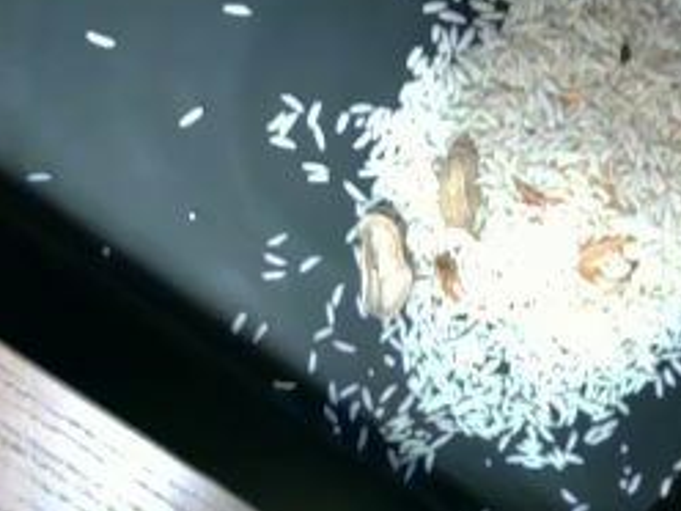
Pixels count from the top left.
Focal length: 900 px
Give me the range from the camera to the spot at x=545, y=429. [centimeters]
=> About 24.3 cm from the camera.
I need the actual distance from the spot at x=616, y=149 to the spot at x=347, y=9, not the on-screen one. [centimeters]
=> Straight line: 7.4 cm.
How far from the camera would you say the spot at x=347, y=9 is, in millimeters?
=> 220 mm, roughly.
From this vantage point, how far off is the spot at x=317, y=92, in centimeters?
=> Looks like 22.5 cm.
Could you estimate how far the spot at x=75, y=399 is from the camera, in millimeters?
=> Its depth is about 256 mm.
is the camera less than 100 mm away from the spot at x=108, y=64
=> No
